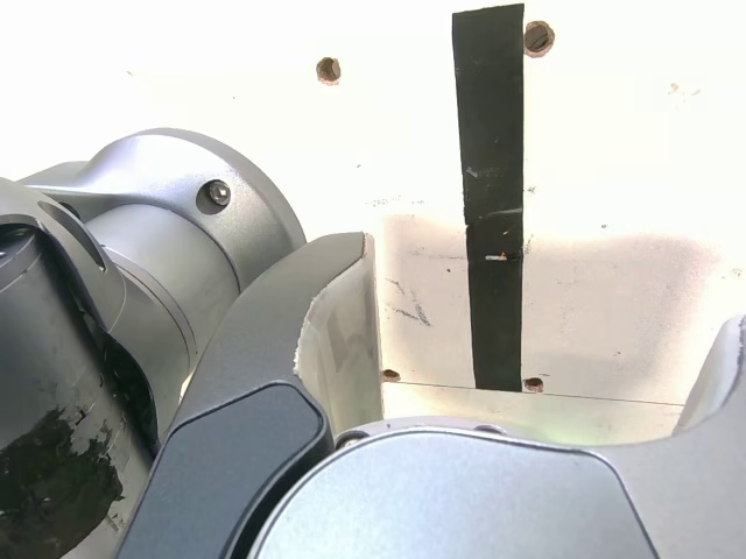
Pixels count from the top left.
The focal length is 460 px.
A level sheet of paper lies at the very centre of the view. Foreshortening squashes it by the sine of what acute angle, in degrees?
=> 54 degrees
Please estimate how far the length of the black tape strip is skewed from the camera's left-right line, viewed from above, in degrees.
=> 81 degrees
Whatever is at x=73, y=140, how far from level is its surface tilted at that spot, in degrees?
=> 0 degrees
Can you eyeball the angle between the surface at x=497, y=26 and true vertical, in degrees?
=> 89 degrees
